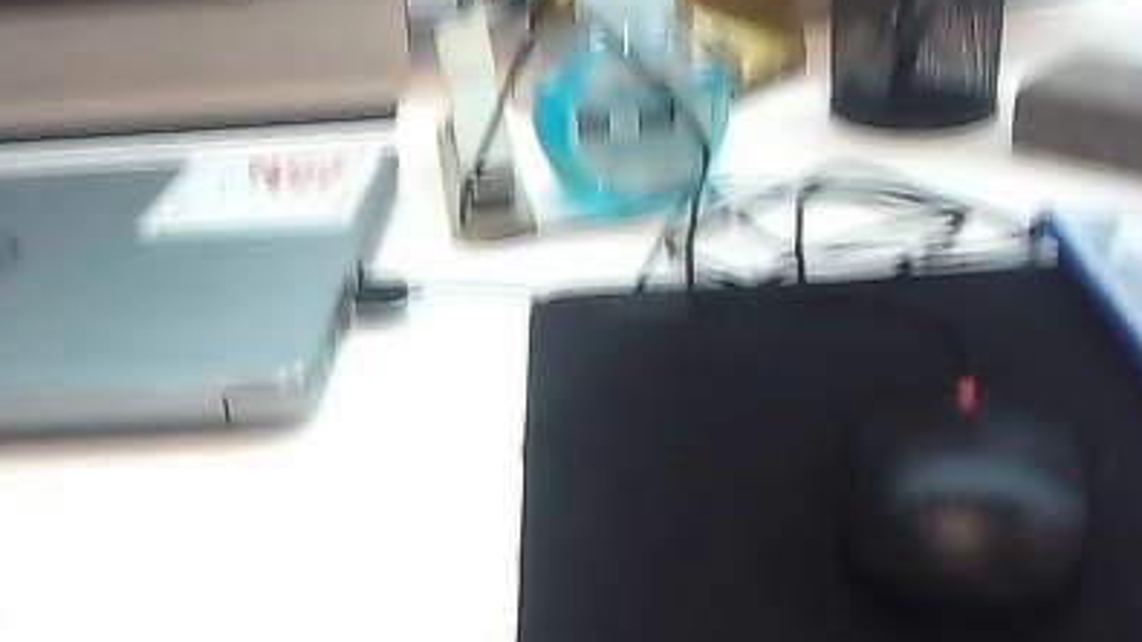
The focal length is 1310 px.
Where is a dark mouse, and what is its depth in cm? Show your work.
Position in the image: (967, 501)
Opposite edges: (845, 511), (1085, 511)
Span in the image = 1085 - 845 = 240 px
Physical span ≈ 5.8 cm
Depth = focal length · physical span / span in the image = 1310 · 5.8 / 240 = 31.7 cm
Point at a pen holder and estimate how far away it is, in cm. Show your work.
Position in the image: (915, 47)
Opposite edges: (835, 10), (1002, 19)
Span in the image = √((1002 - 835)² + (19 - 10)²) = 167 px
Physical span ≈ 7.8 cm
Depth = focal length · physical span / span in the image = 1310 · 7.8 / 167 = 61.2 cm
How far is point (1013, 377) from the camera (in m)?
0.427
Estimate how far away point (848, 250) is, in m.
0.528
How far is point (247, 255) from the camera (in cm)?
51.8
